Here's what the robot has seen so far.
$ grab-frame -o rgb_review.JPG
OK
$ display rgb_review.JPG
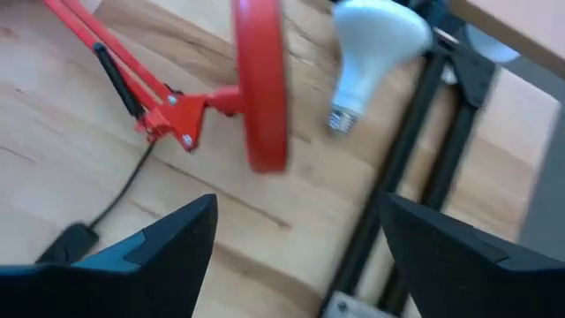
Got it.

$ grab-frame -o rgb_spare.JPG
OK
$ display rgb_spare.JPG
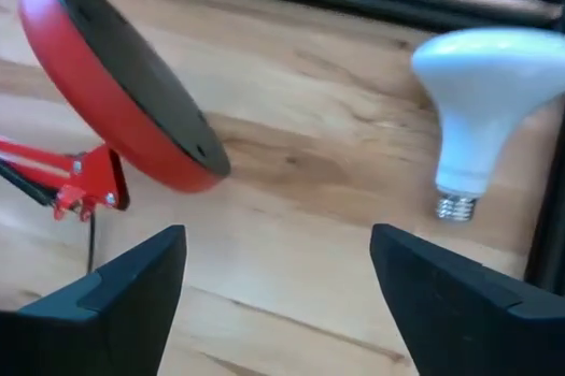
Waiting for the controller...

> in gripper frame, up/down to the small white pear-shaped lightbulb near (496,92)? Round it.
Up 4 cm
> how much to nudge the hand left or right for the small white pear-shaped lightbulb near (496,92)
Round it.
Right 13 cm
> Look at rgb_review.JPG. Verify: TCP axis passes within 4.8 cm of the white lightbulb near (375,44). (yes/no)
No
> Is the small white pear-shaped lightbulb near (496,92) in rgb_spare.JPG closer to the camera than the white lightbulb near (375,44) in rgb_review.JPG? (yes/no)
Yes
